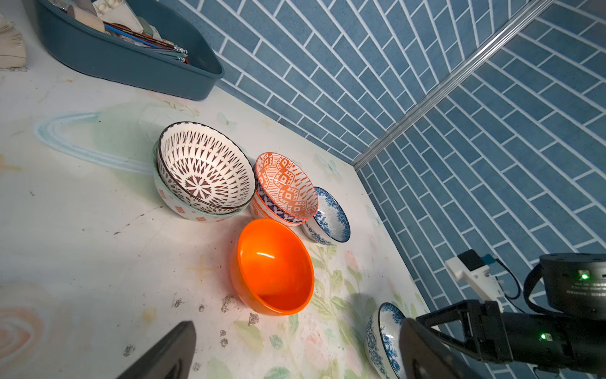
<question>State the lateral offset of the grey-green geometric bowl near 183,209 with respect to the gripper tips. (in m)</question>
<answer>From here, 0.118 meters left.</answer>
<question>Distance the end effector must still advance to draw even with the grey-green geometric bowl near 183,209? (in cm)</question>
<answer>13.3 centimeters from the fingertips.</answer>
